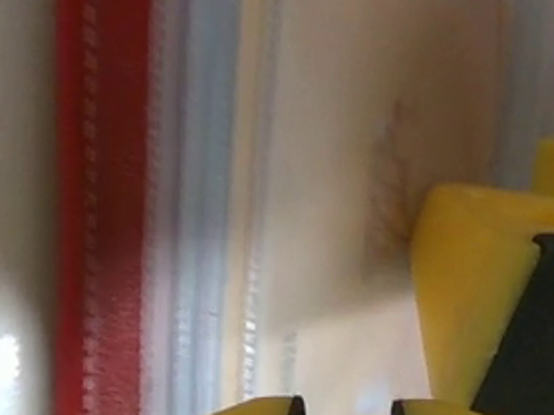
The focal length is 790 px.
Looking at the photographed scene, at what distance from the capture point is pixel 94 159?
0.342 feet

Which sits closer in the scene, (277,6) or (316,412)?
(277,6)

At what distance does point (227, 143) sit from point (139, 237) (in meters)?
0.018

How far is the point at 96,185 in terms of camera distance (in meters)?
0.106

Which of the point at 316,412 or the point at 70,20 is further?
the point at 316,412

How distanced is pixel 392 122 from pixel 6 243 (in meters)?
0.064

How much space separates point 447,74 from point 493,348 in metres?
0.052

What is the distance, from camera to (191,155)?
111 mm

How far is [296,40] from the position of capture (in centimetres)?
11.6

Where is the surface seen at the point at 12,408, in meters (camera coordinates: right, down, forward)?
(-0.036, 0.028, 0.114)

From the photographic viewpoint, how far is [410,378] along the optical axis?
156mm

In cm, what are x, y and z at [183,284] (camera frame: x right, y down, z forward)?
(-1.3, 1.1, 11.7)

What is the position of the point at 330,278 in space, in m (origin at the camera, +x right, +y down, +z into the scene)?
(0.009, 0.012, 0.134)

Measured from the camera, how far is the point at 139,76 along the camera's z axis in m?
0.103

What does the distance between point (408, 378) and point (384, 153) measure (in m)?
0.049

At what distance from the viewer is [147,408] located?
121 mm

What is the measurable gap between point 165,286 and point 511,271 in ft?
0.160

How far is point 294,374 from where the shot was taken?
136mm

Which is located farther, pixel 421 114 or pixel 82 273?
pixel 421 114

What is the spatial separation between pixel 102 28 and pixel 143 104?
0.037ft

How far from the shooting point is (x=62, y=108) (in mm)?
103
